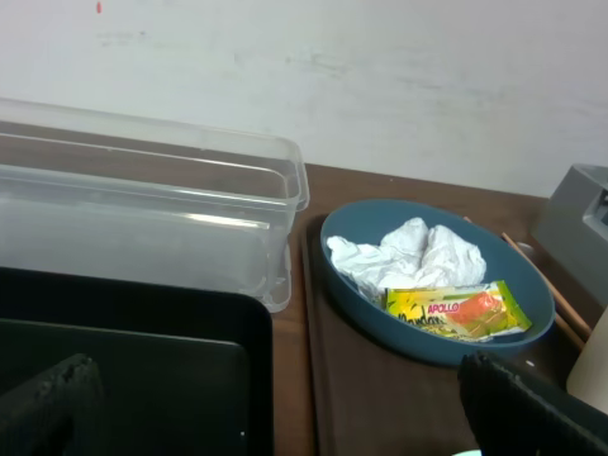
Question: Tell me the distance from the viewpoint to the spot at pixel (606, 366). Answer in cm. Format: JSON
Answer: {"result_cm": 29.0}

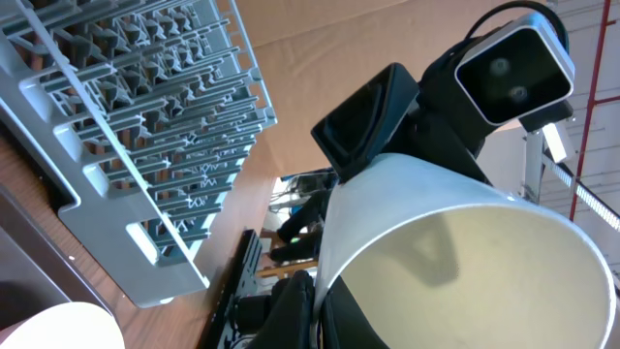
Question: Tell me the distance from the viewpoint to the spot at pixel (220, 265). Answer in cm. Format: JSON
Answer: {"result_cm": 57.6}

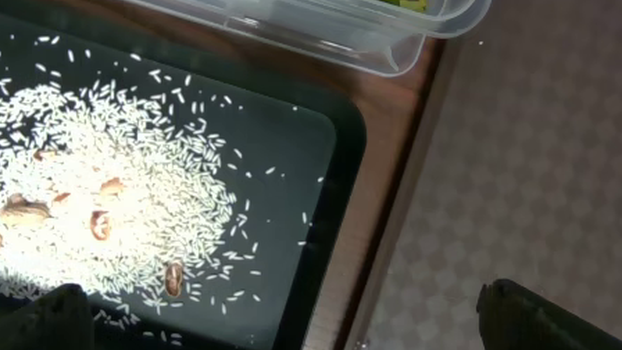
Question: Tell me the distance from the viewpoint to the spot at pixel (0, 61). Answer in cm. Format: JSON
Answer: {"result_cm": 26.2}

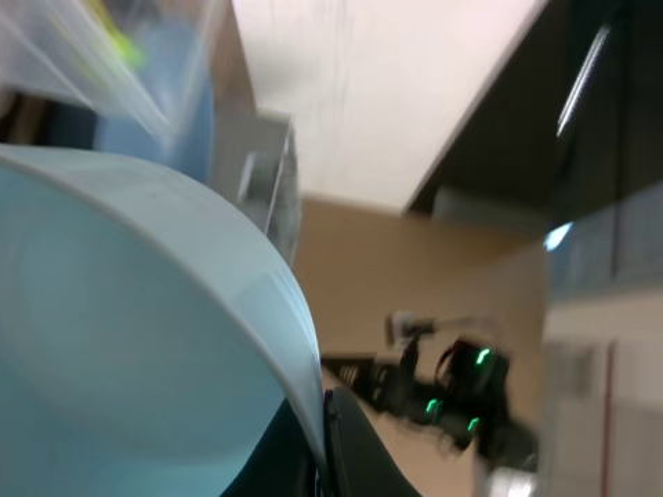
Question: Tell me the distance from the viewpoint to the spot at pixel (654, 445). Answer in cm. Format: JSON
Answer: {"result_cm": 225.5}

